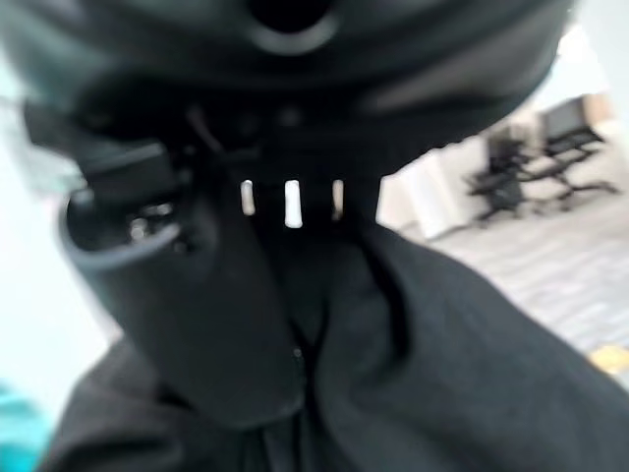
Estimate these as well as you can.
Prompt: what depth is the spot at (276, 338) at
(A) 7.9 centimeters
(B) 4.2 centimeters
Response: (A)

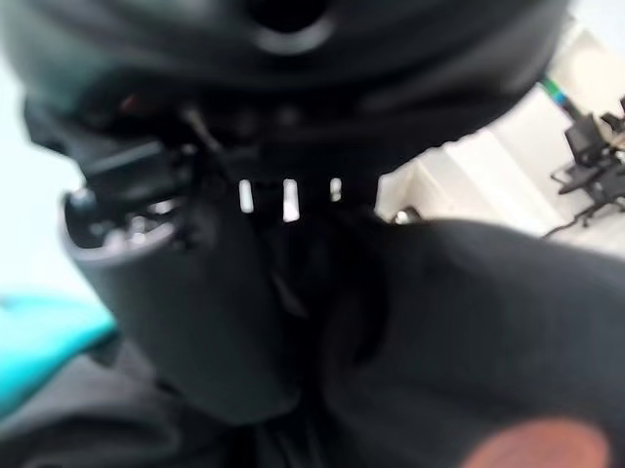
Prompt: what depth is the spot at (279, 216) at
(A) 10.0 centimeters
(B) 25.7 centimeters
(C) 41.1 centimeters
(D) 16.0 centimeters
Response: (A)

